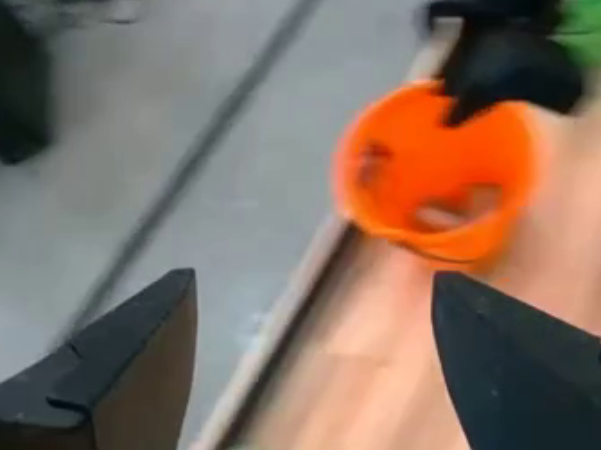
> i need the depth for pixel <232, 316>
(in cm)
164.2 centimeters.
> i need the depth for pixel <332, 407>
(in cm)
56.9 centimeters.
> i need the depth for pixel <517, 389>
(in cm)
8.1 centimeters.
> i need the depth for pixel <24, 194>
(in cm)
226.1 centimeters.
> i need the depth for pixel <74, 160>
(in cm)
223.7 centimeters.
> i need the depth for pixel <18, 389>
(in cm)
6.2 centimeters.
